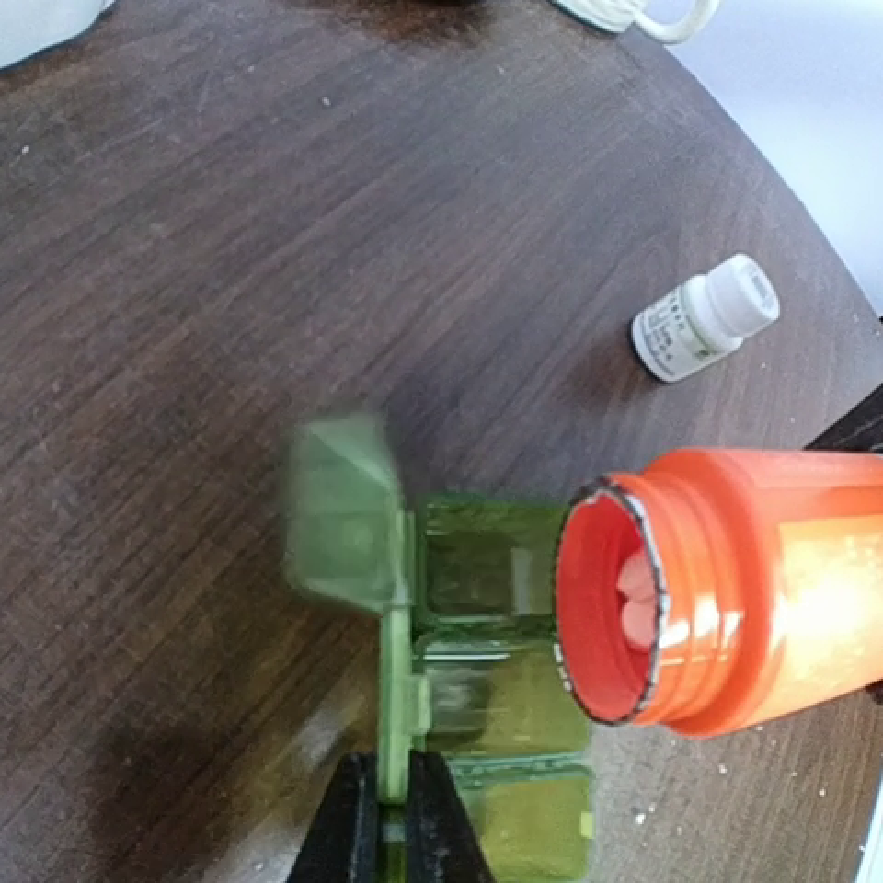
From the wrist camera's view, on which side of the gripper, right or left, could another object sit without sharing the small white bottle located at (x=701, y=322)'s side? -> left
Pulled directly away from the camera, would the small white bottle located at (x=701, y=322) lead the way ahead of the orange bottle located at (x=799, y=574)? -> yes
